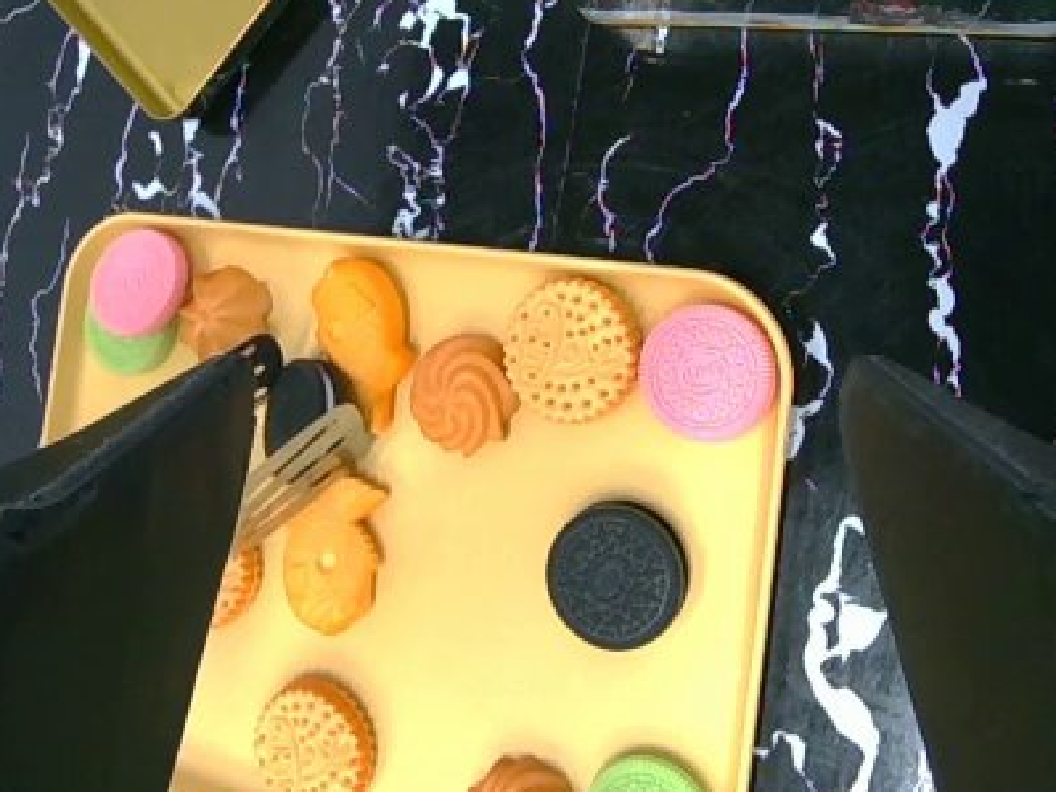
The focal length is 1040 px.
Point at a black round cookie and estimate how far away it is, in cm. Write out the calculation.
Position in the image: (617, 560)
Opposite edges: (617, 504), (617, 650)
Span in pixels = 650 - 504 = 146 px
True span ≈ 4.6 cm
Distance = focal length × true span / span in pixels = 1040 × 4.6 / 146 = 32.8 cm
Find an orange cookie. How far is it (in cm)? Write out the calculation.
Position in the image: (572, 343)
Opposite edges: (571, 279), (571, 422)
Span in pixels = 422 - 279 = 143 px
True span ≈ 4.7 cm
Distance = focal length × true span / span in pixels = 1040 × 4.7 / 143 = 34.2 cm
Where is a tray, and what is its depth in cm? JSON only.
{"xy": [467, 666], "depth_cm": 36.1}
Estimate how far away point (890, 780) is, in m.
0.308
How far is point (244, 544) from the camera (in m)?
0.390
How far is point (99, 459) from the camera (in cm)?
10.3
